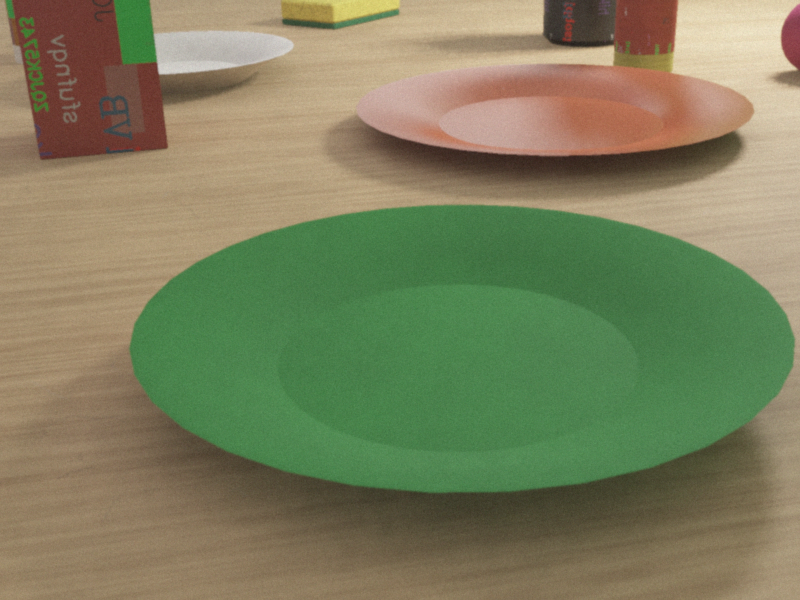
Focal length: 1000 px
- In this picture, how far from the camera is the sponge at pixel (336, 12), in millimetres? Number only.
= 981
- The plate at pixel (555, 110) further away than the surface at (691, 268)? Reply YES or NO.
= YES
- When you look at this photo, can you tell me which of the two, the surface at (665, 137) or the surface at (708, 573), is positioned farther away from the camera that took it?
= surface at (665, 137)
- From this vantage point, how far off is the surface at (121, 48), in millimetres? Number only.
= 572
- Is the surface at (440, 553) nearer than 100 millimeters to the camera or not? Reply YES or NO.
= NO
